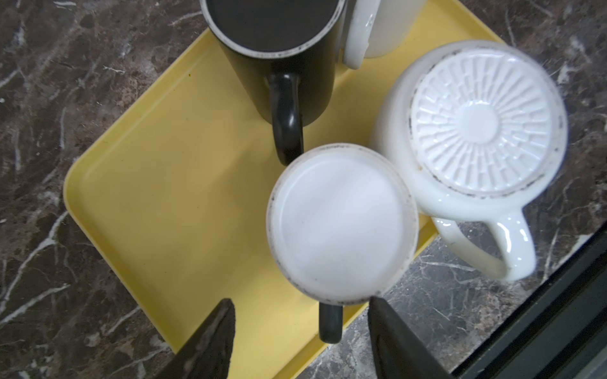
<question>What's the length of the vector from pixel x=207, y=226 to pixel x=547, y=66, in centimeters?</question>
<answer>Around 34.1 cm.</answer>
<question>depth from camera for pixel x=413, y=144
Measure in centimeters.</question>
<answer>11.0 cm from the camera.</answer>
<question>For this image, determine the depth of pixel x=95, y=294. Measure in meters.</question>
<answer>0.209 m, roughly.</answer>
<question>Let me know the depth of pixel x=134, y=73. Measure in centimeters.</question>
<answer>22.3 cm from the camera.</answer>
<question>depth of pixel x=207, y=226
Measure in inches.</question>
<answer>About 8.0 in from the camera.</answer>
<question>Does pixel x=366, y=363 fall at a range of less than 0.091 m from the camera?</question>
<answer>no</answer>
